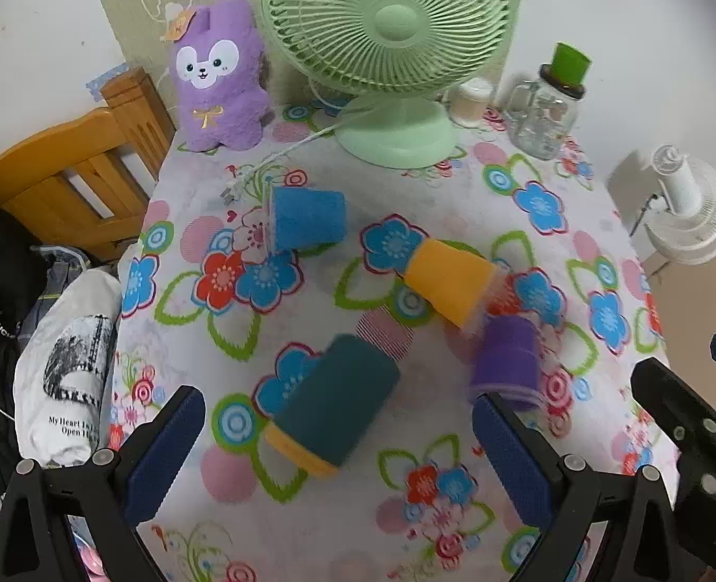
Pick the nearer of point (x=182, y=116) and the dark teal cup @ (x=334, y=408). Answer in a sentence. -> In the depth comparison of point (x=182, y=116) and the dark teal cup @ (x=334, y=408), the closer one is the dark teal cup @ (x=334, y=408).
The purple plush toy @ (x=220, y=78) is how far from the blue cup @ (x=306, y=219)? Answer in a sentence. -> The blue cup @ (x=306, y=219) and the purple plush toy @ (x=220, y=78) are 235 millimeters apart.
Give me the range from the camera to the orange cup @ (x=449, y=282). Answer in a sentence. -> The orange cup @ (x=449, y=282) is at a depth of 268 millimeters.
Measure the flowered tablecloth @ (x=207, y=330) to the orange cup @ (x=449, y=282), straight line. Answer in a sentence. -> The distance separating the flowered tablecloth @ (x=207, y=330) and the orange cup @ (x=449, y=282) is roughly 240 millimeters.
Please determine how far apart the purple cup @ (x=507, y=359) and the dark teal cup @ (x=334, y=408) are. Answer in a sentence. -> The direct distance between the purple cup @ (x=507, y=359) and the dark teal cup @ (x=334, y=408) works out to 143 millimeters.
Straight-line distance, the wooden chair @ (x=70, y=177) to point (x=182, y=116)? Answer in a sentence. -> Going straight from the wooden chair @ (x=70, y=177) to point (x=182, y=116) covers 385 millimeters.
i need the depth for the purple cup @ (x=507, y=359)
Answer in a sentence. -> In this image, the depth of the purple cup @ (x=507, y=359) is roughly 238 millimeters.
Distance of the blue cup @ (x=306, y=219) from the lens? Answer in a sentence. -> The estimated depth of the blue cup @ (x=306, y=219) from the camera is 298 millimeters.
